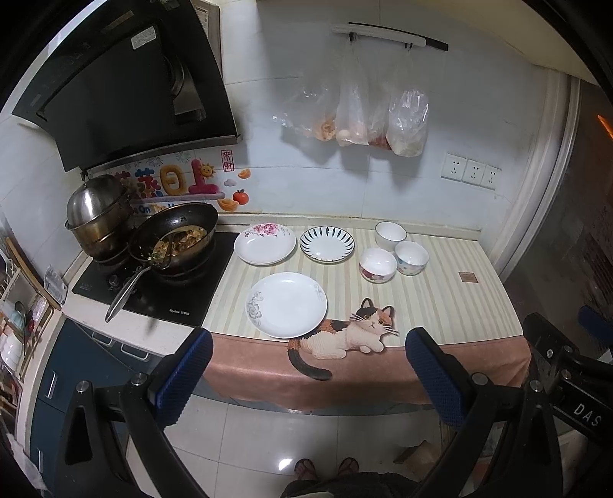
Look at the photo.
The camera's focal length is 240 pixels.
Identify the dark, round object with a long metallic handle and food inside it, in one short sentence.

It is a wok.

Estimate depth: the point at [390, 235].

32.3 inches.

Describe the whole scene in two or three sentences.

This is a kitchen seen from above, with a wok and a metal pot on a black stove under a dark range hood. Beside the stove, a counter with a striped covering and a brown border holds three plates and three bowls, and plastic bags hang on the wall behind it. Black robotic gripper arms reach in from the bottom of the view, and a person's feet are visible on the tiled floor.

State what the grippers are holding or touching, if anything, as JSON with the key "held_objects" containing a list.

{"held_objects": []}

